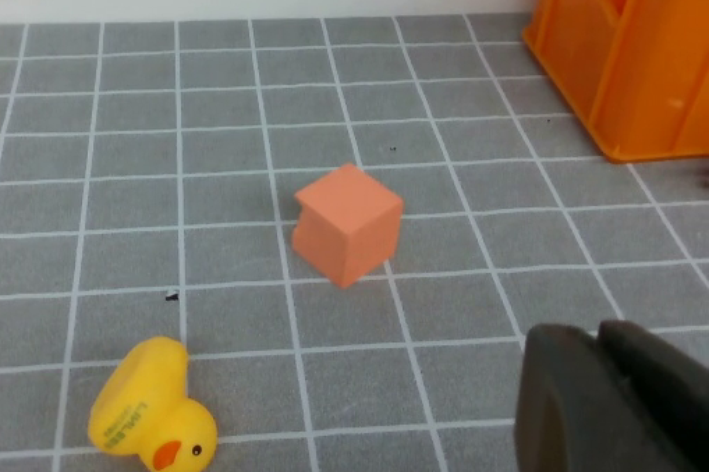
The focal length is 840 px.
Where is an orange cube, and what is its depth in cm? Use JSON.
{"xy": [348, 227], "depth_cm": 38.4}
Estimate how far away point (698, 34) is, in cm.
42.0
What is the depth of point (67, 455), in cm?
33.6
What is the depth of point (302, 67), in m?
0.555
